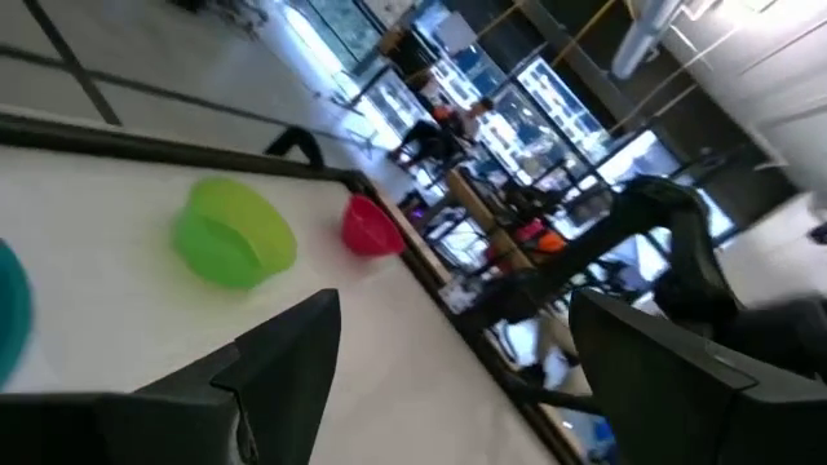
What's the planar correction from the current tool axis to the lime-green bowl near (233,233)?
left 19.5 centimetres / down 8.4 centimetres
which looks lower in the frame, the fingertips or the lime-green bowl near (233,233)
the fingertips
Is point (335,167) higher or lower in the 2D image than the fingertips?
higher
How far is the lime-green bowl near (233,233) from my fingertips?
36.4 centimetres
